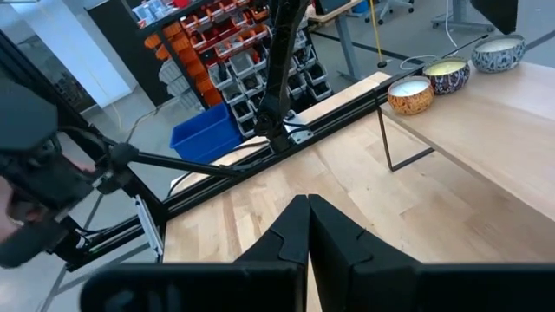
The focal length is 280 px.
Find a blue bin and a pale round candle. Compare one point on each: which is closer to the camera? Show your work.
Blue bin: pixel (206, 137), depth ≈ 222.1 cm
Pale round candle: pixel (499, 44), depth ≈ 40.1 cm
Comparison: 40.1 < 222.1
Closer: pale round candle
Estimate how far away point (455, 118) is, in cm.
37.6
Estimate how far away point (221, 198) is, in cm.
70.7
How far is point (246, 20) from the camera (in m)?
2.062
